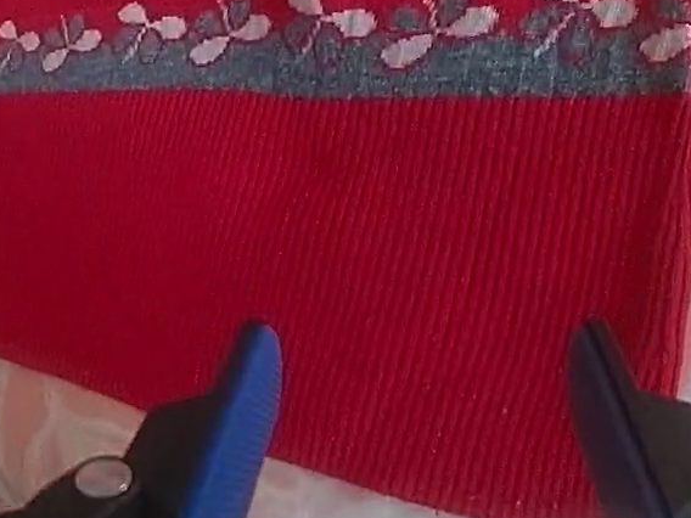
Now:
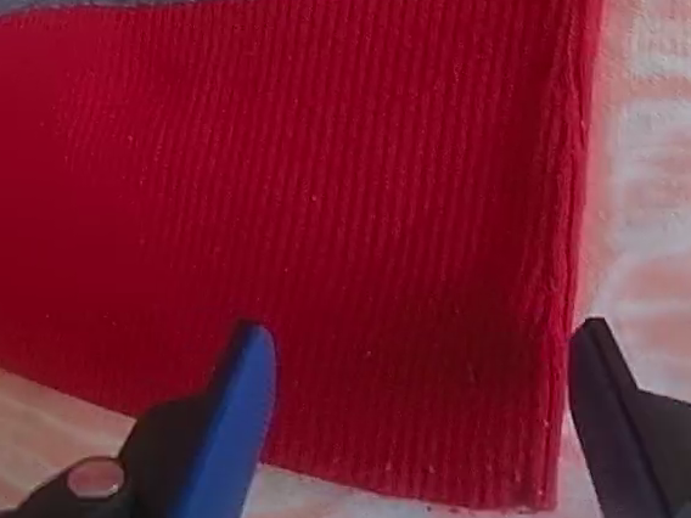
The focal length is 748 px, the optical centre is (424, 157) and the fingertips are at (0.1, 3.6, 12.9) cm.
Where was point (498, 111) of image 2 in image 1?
[624, 215]
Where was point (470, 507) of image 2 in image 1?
out of view
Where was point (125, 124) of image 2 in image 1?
[281, 202]
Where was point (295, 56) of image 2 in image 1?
[448, 157]
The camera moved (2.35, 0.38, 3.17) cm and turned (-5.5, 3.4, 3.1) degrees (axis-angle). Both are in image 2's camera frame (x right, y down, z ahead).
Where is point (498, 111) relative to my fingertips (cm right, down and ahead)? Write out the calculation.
In image 1: (624, 215)
Lens distortion: too large to triangulate
Depth ≈ 14.8 cm
Right of the camera = (x − centre x) × depth ÷ focal length = (498 − 424) × 14.8 ÷ 748 = 1.5 cm
Down from the camera = (y − centre y) × depth ÷ focal length = (111 − 157) × 14.8 ÷ 748 = -0.9 cm
From the fingertips = (right, down, depth) − fingertips = (1.5, -0.9, 14.8) − (0.1, 3.6, 12.9) = (1.4, -4.5, 1.9) cm
Between the fingers? no
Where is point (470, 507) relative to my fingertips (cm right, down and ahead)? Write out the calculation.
In image 1: out of view, so can't triangulate
Depth ≈ 13.6 cm
Right of the camera ≈ 0.9 cm
Down from the camera ≈ 6.9 cm
From the fingertips = (right, down, depth) − fingertips = (0.9, 6.9, 13.6) − (0.1, 3.6, 12.9) = (0.8, 3.3, 0.7) cm
Between the fingers? no
